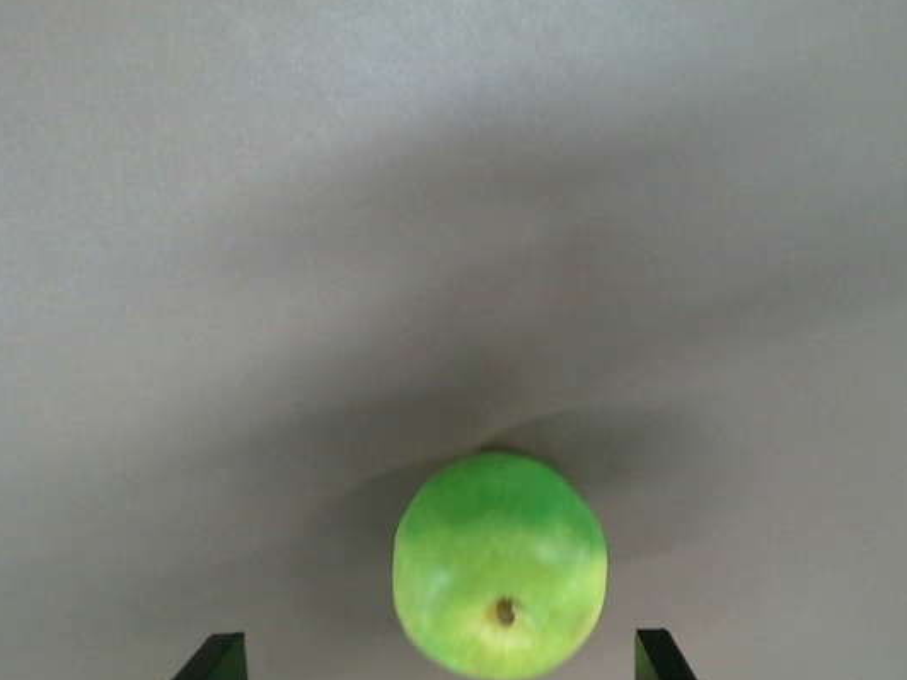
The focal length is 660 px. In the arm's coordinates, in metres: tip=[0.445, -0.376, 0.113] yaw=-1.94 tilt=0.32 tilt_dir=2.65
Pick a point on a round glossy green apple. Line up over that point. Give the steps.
Round glossy green apple: pixel (498, 546)
Spot straight below the gripper: (465, 426)
Gap right in the image ≈ 0.014 m
Gap up in the image ≈ -0.015 m
Image right, in the arm's axes = (cos(yaw), sin(yaw)) = (cos(-1.94), sin(-1.94)) = (-0.361, -0.933)
Image up, in the arm's axes = (-sin(yaw), cos(yaw)) = (0.933, -0.361)
Move = gap right · image right + gap up · image up = 0.014 · (-0.361, -0.933) + (-0.015) · (0.933, -0.361) = (-0.019, -0.008) m
Target = tip + move = (0.445, -0.376) + (-0.019, -0.008) = (0.426, -0.384) m
Distance to move = √((-0.019)² + (-0.008)²) = 0.021 m
Lined up before the move (within 0.02 m)? 0.021 ≥ 0.02, so no
